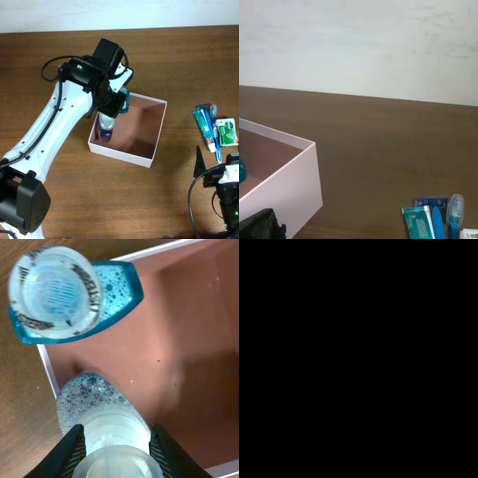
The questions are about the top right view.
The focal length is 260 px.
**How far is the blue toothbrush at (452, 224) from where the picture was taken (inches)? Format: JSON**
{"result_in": 10.9}

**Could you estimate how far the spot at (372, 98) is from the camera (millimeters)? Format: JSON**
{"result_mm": 636}

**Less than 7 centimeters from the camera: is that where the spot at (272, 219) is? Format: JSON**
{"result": false}

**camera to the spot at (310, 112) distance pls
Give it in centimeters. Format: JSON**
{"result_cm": 56.9}

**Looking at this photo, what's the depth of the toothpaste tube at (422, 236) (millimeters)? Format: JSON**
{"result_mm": 261}

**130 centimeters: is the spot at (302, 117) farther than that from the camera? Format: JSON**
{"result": false}

